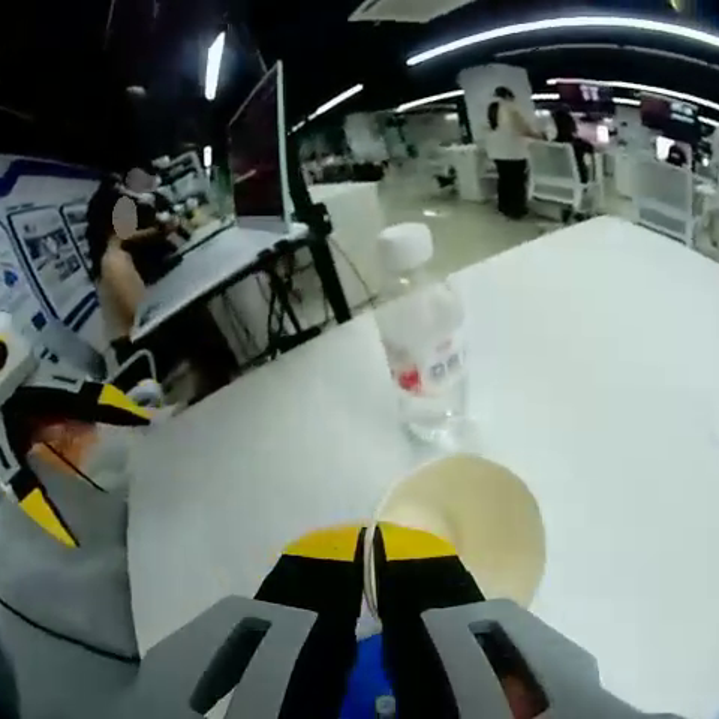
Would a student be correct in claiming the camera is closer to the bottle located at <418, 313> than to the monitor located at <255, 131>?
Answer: yes
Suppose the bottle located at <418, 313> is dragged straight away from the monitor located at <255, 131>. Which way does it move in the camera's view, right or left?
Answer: right
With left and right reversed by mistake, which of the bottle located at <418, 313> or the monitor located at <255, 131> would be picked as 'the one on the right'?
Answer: the monitor
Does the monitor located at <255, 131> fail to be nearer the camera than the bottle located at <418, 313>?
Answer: yes
